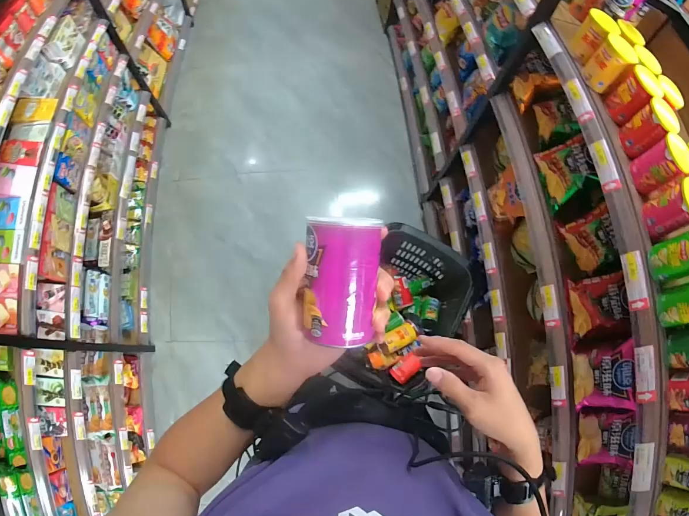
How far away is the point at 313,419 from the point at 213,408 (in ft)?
0.549

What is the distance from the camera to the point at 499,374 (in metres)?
0.340

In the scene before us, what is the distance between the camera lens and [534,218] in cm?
78.4

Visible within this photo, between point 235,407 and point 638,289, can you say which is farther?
point 638,289

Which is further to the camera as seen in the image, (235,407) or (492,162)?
(492,162)

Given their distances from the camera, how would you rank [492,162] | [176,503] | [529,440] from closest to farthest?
[176,503] → [529,440] → [492,162]

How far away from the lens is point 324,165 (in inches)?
74.75

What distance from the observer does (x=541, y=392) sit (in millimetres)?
899

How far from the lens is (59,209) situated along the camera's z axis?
35.86 inches

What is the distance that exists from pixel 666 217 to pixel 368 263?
0.509 m

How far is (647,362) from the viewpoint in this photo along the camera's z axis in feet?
1.374

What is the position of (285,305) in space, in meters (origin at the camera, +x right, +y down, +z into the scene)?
(-0.054, 0.043, 0.326)

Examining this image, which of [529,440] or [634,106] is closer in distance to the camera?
[529,440]

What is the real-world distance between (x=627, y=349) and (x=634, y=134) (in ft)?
1.330

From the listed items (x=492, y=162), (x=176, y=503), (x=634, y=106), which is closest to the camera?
(x=176, y=503)

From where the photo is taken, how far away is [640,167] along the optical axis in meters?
0.453

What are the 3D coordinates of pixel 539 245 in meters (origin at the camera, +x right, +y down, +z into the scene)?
(0.460, -0.029, 0.767)

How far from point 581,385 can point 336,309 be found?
642 mm

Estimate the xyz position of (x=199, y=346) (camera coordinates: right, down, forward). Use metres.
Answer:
(-0.614, 0.378, 1.414)

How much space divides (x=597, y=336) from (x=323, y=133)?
162.3cm

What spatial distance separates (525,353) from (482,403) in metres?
0.752

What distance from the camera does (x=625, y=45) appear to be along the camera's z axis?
1.413ft

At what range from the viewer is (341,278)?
302 millimetres
